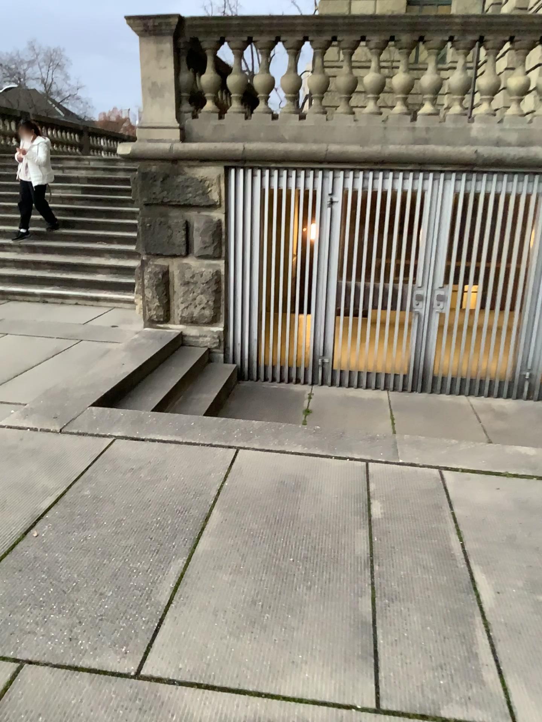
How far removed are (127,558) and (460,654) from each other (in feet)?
4.25

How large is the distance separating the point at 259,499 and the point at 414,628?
1.04 meters

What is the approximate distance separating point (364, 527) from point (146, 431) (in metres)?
1.54

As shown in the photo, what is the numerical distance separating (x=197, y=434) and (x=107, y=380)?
4.03 ft

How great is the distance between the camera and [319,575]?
7.82 ft

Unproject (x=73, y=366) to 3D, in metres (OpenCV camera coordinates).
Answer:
(-1.57, 0.11, 4.80)

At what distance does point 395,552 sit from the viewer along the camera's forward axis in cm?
255

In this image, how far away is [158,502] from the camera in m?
2.87

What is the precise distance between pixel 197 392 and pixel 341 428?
1457 millimetres

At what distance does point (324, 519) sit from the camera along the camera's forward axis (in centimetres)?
279

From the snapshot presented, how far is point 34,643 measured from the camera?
1.96 meters

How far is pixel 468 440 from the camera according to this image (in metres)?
3.73

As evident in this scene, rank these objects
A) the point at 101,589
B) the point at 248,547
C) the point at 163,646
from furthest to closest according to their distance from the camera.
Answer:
the point at 248,547
the point at 101,589
the point at 163,646

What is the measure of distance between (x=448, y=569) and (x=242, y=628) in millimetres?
901

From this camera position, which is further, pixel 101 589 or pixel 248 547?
pixel 248 547

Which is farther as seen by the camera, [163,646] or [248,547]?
[248,547]

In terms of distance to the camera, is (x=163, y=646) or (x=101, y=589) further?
(x=101, y=589)

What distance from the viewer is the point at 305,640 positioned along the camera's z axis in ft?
6.68

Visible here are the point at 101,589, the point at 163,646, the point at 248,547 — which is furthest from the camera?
the point at 248,547

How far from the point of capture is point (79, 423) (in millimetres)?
3752

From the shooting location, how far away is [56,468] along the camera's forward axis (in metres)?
3.16

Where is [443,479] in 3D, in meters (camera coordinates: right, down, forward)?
(0.92, 0.67, 3.19)

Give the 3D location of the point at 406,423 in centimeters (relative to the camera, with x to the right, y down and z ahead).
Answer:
(92, 47, 404)
